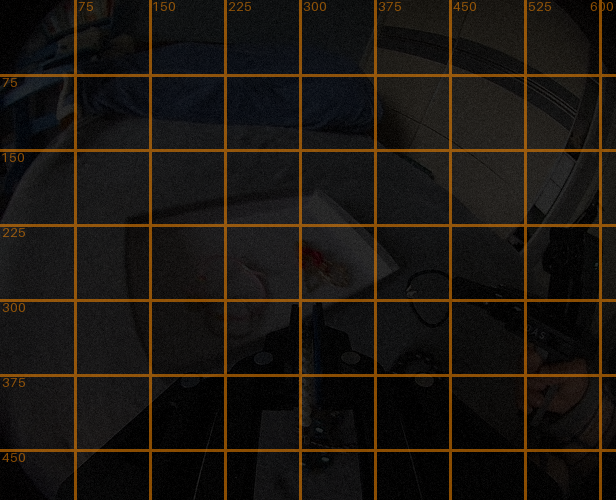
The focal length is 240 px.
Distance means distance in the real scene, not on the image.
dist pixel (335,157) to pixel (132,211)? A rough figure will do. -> ~22 inches
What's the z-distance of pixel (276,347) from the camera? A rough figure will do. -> ~3 inches
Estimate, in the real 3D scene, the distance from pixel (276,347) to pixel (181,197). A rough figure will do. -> ~13 inches
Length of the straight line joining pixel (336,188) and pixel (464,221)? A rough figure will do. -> ~16 inches
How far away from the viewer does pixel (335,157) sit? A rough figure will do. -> ~26 inches
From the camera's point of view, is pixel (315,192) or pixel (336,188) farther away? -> Pixel (336,188)
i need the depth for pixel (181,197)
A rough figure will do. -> ~13 inches
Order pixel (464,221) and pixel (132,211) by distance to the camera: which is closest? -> Pixel (132,211)
